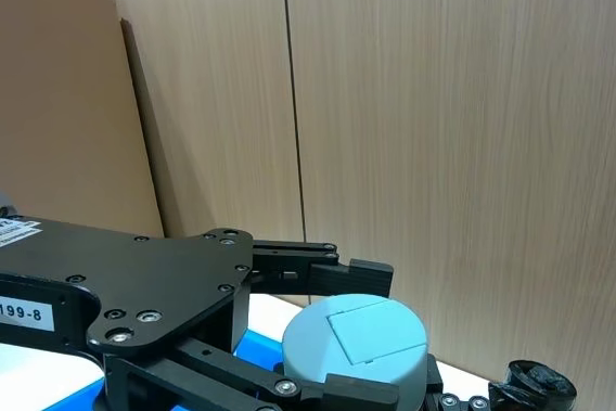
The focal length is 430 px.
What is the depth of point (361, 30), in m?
0.500
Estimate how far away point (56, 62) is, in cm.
70.5
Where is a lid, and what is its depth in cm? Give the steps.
Position in the image: (360, 336)
Edges: (296, 316), (425, 377)
Size in pixels = sqrt((425 - 296)^2 + (377 - 316)^2) = 143 px
True size ≈ 4.3 cm
Depth = focal length * true size / size in pixels = 430 * 4.3 / 143 = 12.9 cm
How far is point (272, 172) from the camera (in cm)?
66.8
